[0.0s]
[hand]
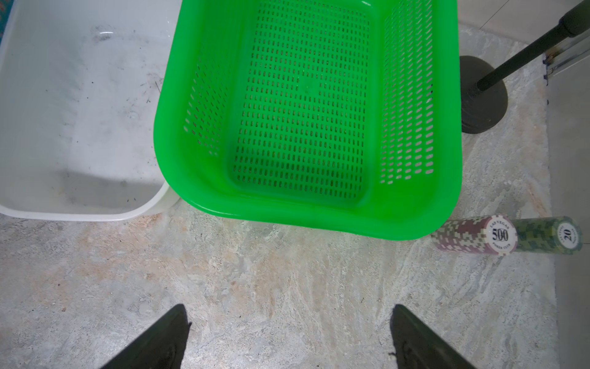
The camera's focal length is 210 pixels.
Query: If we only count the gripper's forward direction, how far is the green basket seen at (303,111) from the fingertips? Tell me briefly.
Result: 9.3 in forward.
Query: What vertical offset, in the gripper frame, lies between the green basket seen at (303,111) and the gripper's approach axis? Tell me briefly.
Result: 2.3 in up relative to the gripper axis.
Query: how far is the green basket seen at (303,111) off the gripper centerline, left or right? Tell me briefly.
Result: Close to 0.8 in to the right.
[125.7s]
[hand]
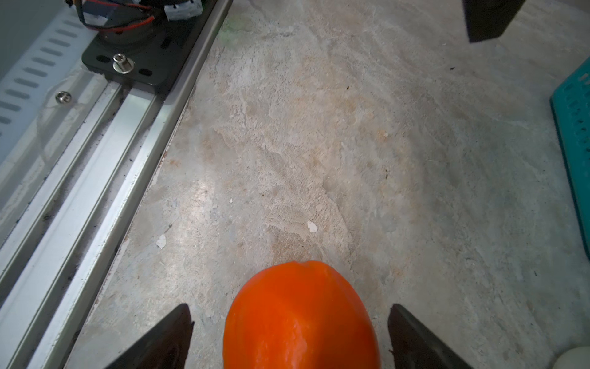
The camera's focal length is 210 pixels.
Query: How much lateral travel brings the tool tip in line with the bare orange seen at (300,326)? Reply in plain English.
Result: 0.2 in to the right to line up with the bare orange seen at (300,326).
